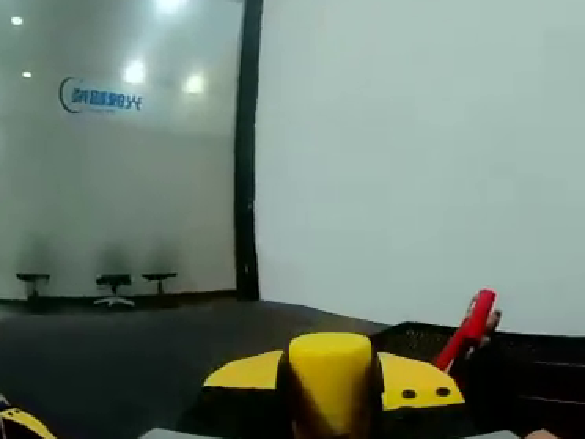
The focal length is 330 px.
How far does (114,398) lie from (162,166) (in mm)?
681

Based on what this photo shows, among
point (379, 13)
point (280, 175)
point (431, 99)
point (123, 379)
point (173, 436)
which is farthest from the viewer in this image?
point (280, 175)

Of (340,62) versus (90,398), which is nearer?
(90,398)

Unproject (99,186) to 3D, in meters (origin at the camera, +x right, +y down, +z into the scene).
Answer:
(-0.497, -0.076, 0.749)

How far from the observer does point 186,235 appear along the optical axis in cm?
88.2

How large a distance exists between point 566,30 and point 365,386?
0.497 m

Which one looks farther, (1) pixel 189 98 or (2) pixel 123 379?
(1) pixel 189 98

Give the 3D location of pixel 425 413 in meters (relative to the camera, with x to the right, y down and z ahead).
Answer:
(0.031, 0.049, 0.068)

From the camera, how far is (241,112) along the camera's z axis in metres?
0.972

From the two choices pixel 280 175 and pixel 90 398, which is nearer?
pixel 90 398

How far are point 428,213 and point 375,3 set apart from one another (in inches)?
17.86

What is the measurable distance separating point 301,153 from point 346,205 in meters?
0.196

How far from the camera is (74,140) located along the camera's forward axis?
707mm

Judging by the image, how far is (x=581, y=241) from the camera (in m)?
0.297

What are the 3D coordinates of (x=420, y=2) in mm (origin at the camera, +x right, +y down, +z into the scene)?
(224, -400, 484)

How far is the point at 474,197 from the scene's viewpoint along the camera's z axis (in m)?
0.428

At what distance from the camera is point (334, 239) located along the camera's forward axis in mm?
678

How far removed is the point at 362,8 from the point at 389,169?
1.221 feet

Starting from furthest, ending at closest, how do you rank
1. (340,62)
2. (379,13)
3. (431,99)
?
(340,62)
(379,13)
(431,99)

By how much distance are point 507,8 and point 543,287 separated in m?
0.417

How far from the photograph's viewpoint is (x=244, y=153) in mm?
960

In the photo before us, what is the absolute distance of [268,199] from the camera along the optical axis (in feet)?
2.896

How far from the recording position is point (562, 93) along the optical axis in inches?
12.01
